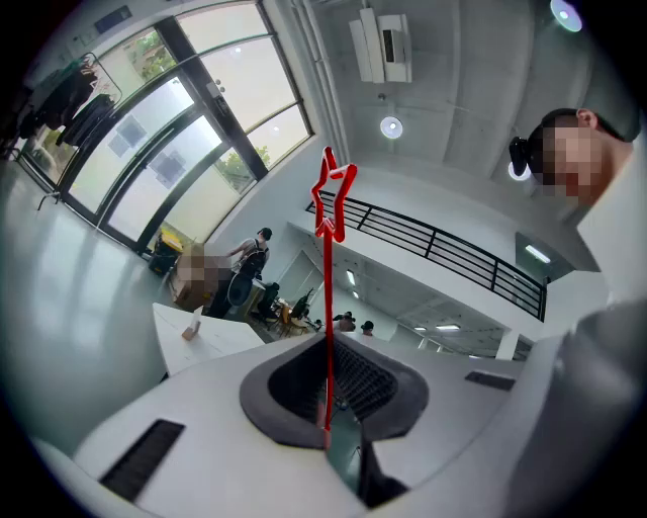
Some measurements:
Looking at this photo, what's the depth of the point at x=366, y=311? Measure in feet. Tell me briefly. 18.5 feet from the camera.
Looking at this photo, what's the depth of the point at x=251, y=195? Measure in feet. Tell me briefly. 9.1 feet from the camera.
Looking at this photo, what's the depth of the point at x=239, y=287? Measure in feet. Tell me briefly. 6.6 feet from the camera.
Looking at this photo, what's the depth of the point at x=389, y=174? Measure in feet. Tell me briefly. 12.6 feet from the camera.
Looking at this photo, what's the depth of the point at x=379, y=148? Measure in feet. Tell me briefly. 13.4 feet from the camera.
Looking at this photo, what's the depth of the point at x=442, y=346? Measure in feet. Tell me briefly. 17.0 feet from the camera.
What's the camera depth reading for the point at x=417, y=229? Measure in feet. Tell me briefly. Around 9.8 feet.
